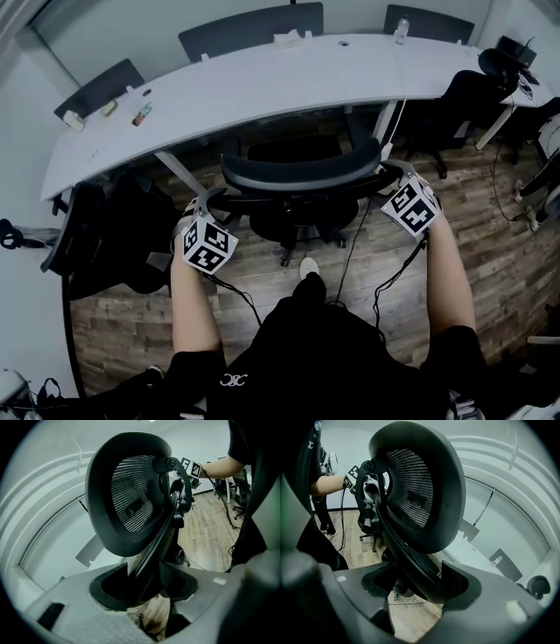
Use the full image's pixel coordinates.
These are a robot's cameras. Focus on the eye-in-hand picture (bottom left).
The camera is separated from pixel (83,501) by 0.97 m.
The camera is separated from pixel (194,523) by 1.27 m.
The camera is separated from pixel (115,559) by 0.66 m.
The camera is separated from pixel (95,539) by 0.95 m.
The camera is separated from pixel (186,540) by 1.13 m.
